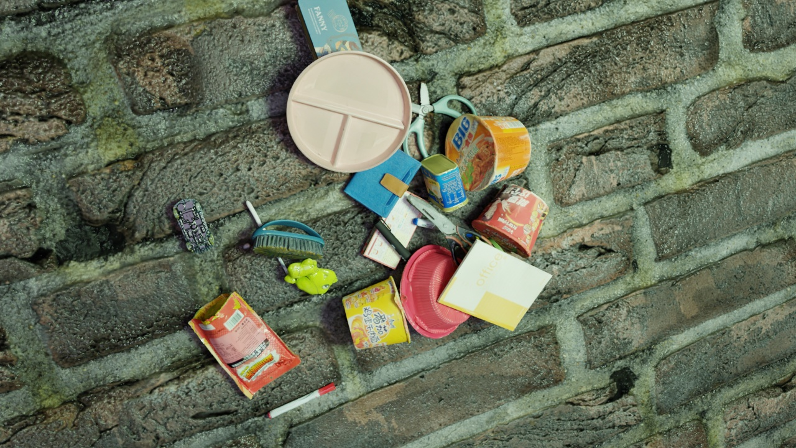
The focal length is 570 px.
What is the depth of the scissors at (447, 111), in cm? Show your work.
Opposite edges: (448, 95), (424, 158)
True size parallel to the image plane: about 13.6 cm
Size in pixels = sqrt((448 - 424)^2 + (158 - 95)^2) = 67 px
Distance from the camera = focal length * true size / size in pixels = 570 * 13.6 / 67 = 115.7 cm
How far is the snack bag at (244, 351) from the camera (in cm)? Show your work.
Opposite edges: (211, 301), (275, 379)
True size parallel to the image plane: about 19.6 cm
Size in pixels = sqrt((275 - 211)^2 + (379 - 301)^2) = 101 px
Distance from the camera = focal length * true size / size in pixels = 570 * 19.6 / 101 = 110.6 cm
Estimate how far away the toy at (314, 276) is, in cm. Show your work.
Opposite edges: (289, 264), (330, 287)
True size parallel to the image plane: about 9.1 cm
Size in pixels = sqrt((330 - 289)^2 + (287 - 264)^2) = 47 px
Distance from the camera = focal length * true size / size in pixels = 570 * 9.1 / 47 = 110.4 cm
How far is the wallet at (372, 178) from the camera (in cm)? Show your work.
Opposite edges: (402, 150), (364, 206)
True size parallel to the image plane: about 13.2 cm
Size in pixels = sqrt((402 - 364)^2 + (206 - 150)^2) = 68 px
Distance from the camera = focal length * true size / size in pixels = 570 * 13.2 / 68 = 110.6 cm
